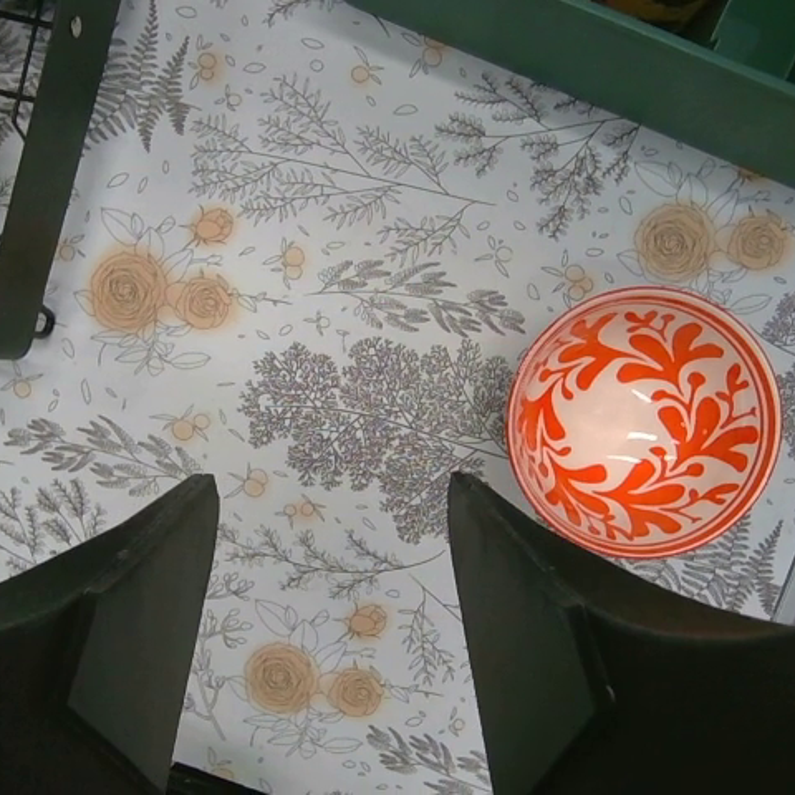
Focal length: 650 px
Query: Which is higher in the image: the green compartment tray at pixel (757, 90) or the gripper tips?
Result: The green compartment tray at pixel (757, 90)
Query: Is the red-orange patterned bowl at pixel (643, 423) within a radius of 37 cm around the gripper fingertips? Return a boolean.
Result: True
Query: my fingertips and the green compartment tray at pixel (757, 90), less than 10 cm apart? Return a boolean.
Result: False
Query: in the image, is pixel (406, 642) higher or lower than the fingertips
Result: Lower
